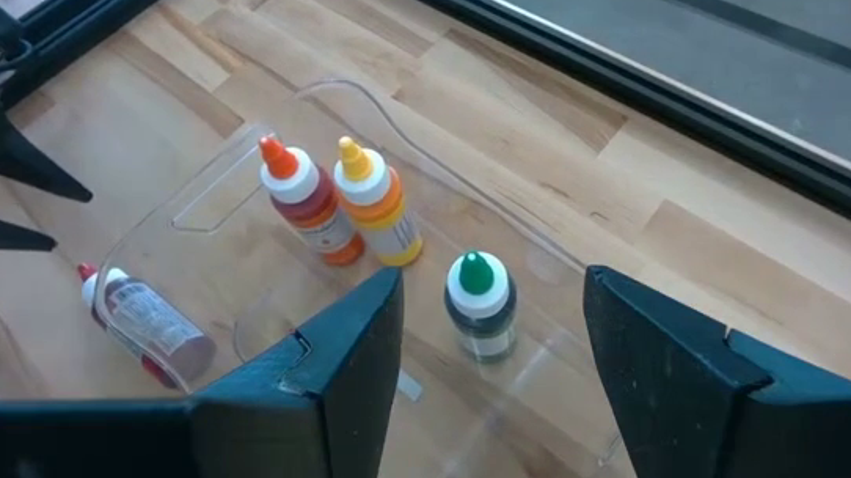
Operator: If you cropped inward from the left edge of this photo, which would be cut off first, the orange bottle located at (x=305, y=202) or the green-capped bottle located at (x=479, y=304)?
Robot: the orange bottle
Operator: Sweeping across the picture rightward, which of the green-capped bottle located at (x=479, y=304) or the orange bottle located at (x=305, y=202) gets touched first?
Robot: the orange bottle
Operator: If I crop the image to keep only what lies left of the gripper, will the yellow bottle located at (x=376, y=208) still be in the crop?
Robot: yes
Operator: In a y-up frame laid over the photo, is the y component of the offset vector from the green-capped bottle located at (x=479, y=304) toward the orange bottle located at (x=305, y=202) positive or negative?
Robot: positive
